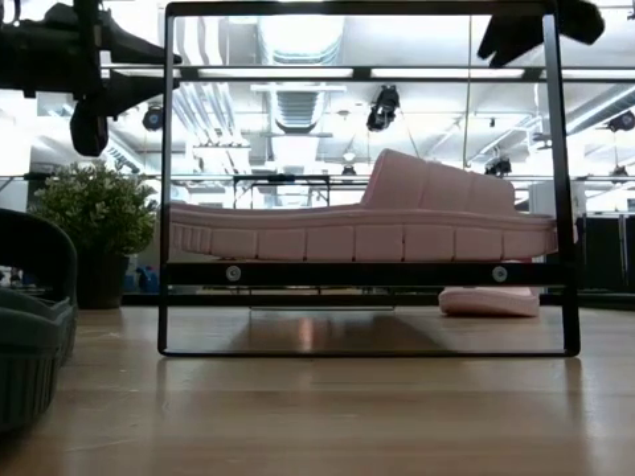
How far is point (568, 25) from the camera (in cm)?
43.0
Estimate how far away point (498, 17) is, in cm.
42.7
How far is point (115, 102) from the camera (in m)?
0.43
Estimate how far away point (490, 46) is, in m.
0.43
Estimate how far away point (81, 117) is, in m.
0.45
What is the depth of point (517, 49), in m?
0.45
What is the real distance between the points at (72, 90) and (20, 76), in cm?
4.2
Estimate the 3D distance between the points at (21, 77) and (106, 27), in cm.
8.8
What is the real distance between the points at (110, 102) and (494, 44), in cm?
39.0
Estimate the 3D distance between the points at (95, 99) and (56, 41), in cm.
6.0
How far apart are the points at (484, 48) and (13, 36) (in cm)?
44.4
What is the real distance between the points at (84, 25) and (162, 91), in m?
0.09
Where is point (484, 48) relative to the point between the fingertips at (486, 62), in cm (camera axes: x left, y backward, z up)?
0.8, 1.6, 0.9
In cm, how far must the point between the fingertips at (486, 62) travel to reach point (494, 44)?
2.6
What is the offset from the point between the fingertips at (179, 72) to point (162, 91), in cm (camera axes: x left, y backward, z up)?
1.8, 0.2, -2.2
